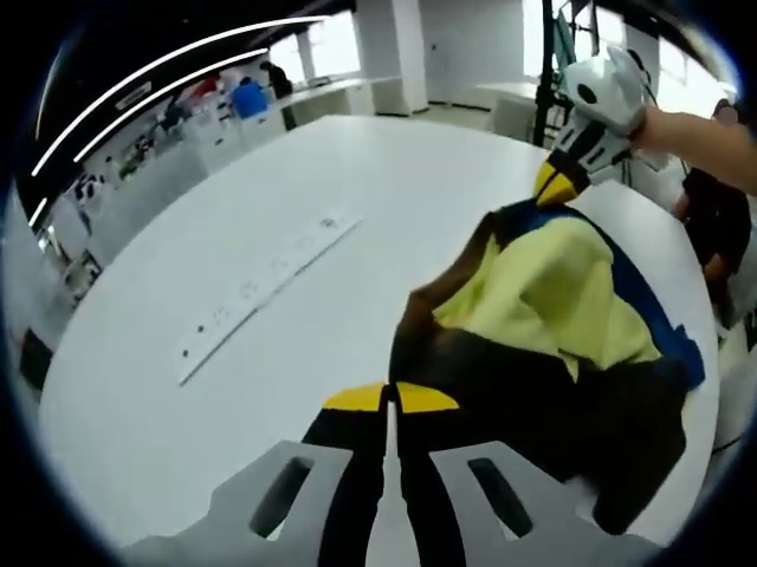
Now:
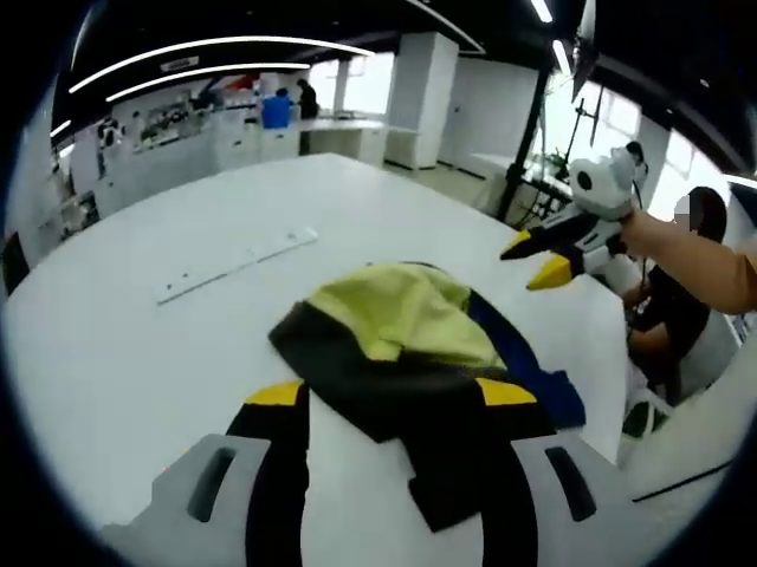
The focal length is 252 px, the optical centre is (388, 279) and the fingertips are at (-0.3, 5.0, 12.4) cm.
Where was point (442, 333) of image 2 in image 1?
[613, 327]
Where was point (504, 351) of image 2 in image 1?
[647, 322]
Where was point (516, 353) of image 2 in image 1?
[654, 319]
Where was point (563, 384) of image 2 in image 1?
[688, 342]
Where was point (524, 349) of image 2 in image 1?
[657, 310]
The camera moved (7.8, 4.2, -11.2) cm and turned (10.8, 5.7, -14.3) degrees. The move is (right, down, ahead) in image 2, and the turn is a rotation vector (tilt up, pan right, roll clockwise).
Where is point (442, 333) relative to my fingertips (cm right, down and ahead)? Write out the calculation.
Match in image 1: (613, 327)
Lens distortion: too large to triangulate
Depth: about 23.6 cm
Right of the camera: about 5.3 cm
Down from the camera: about 5.3 cm
Offset = (right, down, depth) - fingertips = (5.3, 5.3, 23.6) - (-0.3, 5.0, 12.4) = (5.6, 0.3, 11.2) cm
Between the fingers? no
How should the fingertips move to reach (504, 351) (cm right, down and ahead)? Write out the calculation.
Match in image 1: (647, 322)
Lens distortion: too large to triangulate
Depth: about 25.3 cm
Right of the camera: about 13.0 cm
Down from the camera: about 8.1 cm
Offset = (right, down, depth) - fingertips = (13.0, 8.1, 25.3) - (-0.3, 5.0, 12.4) = (13.3, 3.1, 12.9) cm
Between the fingers? no
